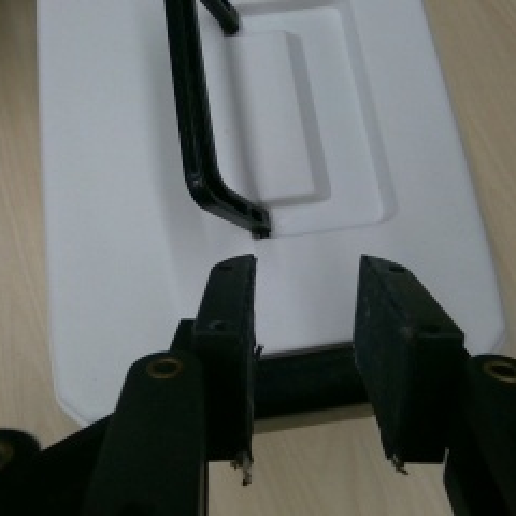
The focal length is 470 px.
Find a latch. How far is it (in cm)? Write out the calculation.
Position in the image: (310, 381)
Endpoints: (302, 352), (311, 411)
Size in the image = √((311 - 302)² + (411 - 352)²) = 60 px
Physical size ≈ 2.2 cm
Depth = focal length × physical size / size in the image = 470 × 2.2 / 60 = 17.2 cm
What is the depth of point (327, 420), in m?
0.177
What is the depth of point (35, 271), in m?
0.333
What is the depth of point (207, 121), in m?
0.142
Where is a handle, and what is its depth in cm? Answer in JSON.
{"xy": [194, 130], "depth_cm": 13.9}
